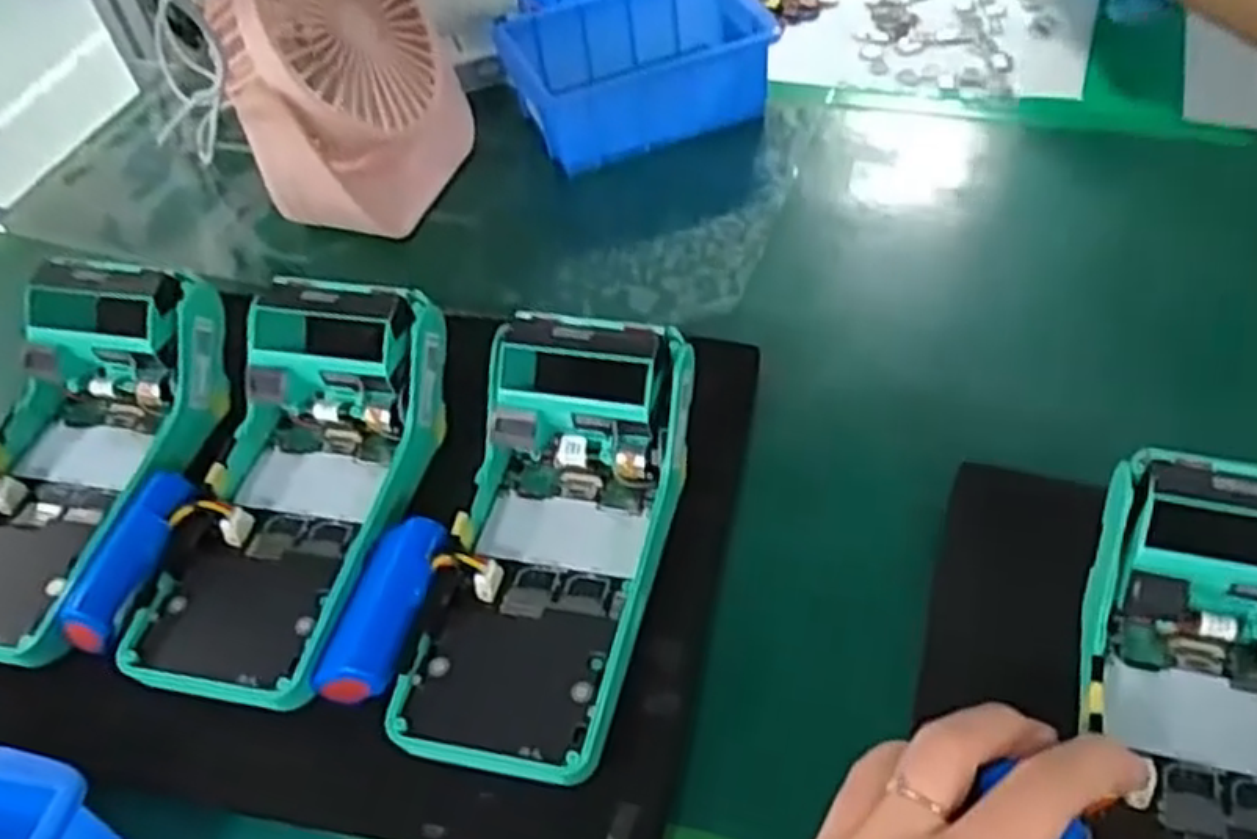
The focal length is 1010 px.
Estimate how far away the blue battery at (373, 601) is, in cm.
37.0
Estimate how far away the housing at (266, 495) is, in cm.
39.6
